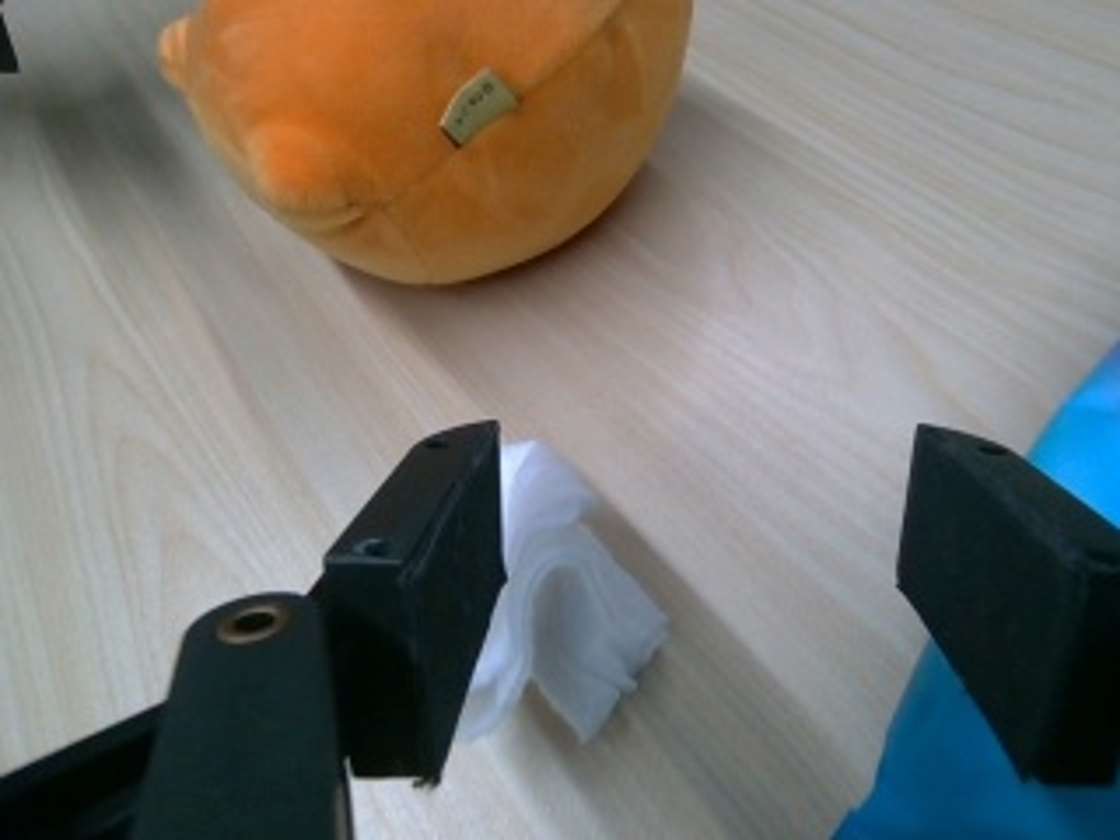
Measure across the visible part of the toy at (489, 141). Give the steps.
Physical size ≈ 11.6 cm
Edges: (208, 141), (652, 141)
Size in the image = 652 - 208 = 444 px
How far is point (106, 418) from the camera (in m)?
0.230
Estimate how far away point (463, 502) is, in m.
0.086
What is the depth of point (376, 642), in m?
0.070
